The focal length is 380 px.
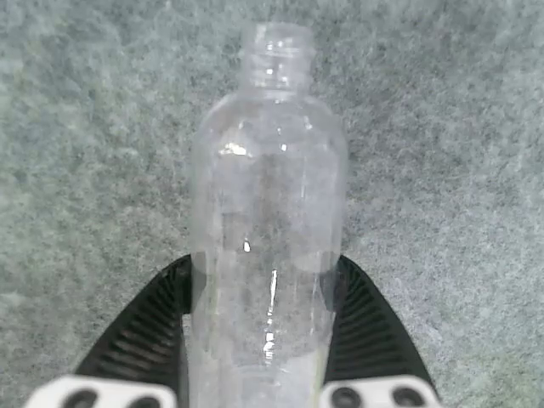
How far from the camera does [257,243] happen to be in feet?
0.45

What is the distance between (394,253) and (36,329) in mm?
152

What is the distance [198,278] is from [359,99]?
88mm

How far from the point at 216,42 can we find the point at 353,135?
6.1 centimetres

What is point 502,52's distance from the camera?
148 millimetres

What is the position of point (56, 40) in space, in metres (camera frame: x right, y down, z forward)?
(-0.073, -0.054, 0.126)

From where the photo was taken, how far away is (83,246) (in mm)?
148

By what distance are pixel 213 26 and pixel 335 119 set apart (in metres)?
0.05

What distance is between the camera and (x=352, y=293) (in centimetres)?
10.9

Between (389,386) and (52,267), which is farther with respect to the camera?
(52,267)

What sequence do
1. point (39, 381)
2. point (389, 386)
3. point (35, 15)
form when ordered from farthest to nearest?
point (39, 381) → point (35, 15) → point (389, 386)

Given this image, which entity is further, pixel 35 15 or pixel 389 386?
pixel 35 15

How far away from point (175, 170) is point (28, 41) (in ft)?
0.20

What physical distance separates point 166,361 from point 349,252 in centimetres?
9.8

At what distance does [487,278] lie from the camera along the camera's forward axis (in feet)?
0.59

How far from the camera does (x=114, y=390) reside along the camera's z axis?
73mm

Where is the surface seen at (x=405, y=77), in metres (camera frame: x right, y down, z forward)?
(0.048, -0.048, 0.146)

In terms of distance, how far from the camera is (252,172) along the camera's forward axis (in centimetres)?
13.3

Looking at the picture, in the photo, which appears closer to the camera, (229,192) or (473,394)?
(229,192)

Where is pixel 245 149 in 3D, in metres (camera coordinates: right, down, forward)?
(-0.012, -0.019, 0.132)

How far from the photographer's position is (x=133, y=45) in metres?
0.13

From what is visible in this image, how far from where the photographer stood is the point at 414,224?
16.5 cm

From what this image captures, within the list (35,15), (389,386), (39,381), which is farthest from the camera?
(39,381)
